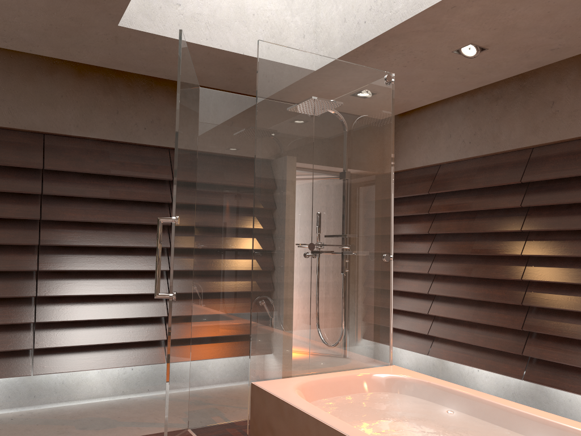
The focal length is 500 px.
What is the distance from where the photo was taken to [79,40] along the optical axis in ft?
11.0

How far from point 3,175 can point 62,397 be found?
1743mm

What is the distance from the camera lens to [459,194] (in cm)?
455

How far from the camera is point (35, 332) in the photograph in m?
3.72

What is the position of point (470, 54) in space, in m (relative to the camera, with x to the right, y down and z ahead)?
(1.22, -1.10, 3.41)

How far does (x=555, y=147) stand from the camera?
12.6 ft

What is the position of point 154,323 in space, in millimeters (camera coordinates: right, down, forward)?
(-1125, 876, 4165)

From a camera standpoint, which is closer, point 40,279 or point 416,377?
point 416,377

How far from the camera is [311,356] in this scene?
2.62m

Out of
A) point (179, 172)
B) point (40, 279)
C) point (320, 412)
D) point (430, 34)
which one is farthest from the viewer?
point (40, 279)

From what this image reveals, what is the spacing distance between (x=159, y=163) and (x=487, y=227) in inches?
110

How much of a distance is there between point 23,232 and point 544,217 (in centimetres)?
388

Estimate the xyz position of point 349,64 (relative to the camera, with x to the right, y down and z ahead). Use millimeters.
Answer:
(333, -863, 2828)

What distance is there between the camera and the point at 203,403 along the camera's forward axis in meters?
3.23

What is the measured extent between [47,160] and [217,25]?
1.63 m

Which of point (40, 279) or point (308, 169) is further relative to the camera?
point (40, 279)

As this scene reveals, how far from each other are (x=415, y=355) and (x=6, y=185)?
3950mm

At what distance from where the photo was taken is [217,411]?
3272mm

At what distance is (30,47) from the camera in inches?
137

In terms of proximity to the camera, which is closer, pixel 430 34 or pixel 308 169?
pixel 308 169

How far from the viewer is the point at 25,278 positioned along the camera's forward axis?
3716 millimetres

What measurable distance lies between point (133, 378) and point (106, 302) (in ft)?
2.29

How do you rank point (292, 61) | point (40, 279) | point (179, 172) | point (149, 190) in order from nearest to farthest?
point (179, 172) < point (292, 61) < point (40, 279) < point (149, 190)
